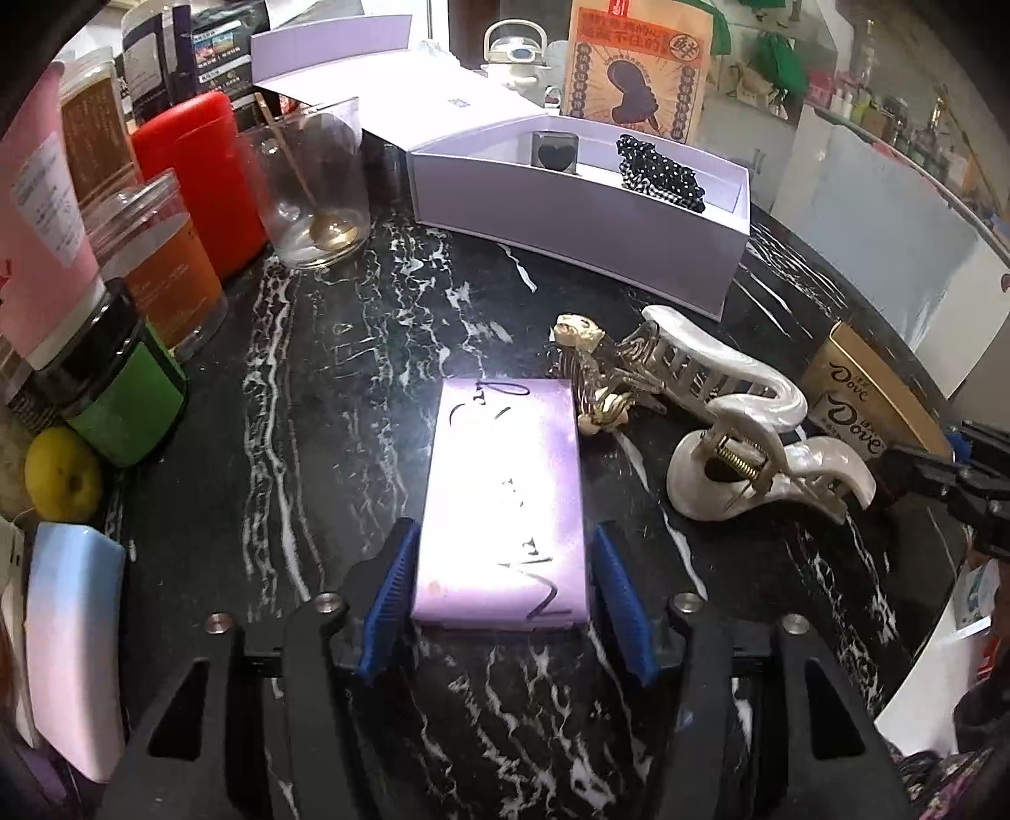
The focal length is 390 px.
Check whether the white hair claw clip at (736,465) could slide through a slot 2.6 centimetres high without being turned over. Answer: No.
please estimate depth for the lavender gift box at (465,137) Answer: Seen from the camera, the lavender gift box at (465,137) lies at a depth of 24.4 centimetres.
